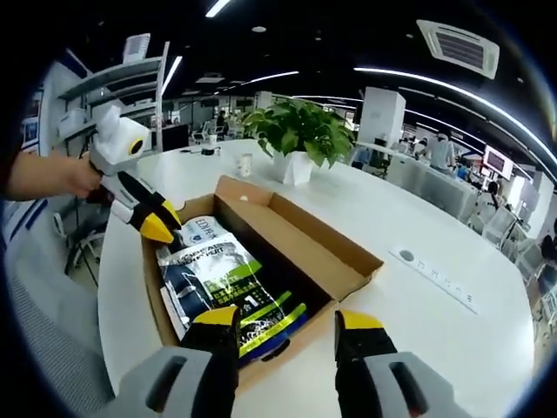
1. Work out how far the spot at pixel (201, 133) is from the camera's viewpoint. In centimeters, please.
About 429.6 centimeters from the camera.
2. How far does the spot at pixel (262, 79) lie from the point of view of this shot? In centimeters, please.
It's 474.0 centimeters away.
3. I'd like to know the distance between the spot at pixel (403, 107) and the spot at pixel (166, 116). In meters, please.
Straight line: 7.860 meters.
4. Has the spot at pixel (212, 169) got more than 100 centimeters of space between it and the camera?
no
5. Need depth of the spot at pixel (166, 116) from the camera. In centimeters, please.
Estimated at 460.3 centimeters.
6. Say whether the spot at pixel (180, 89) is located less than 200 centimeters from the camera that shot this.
no
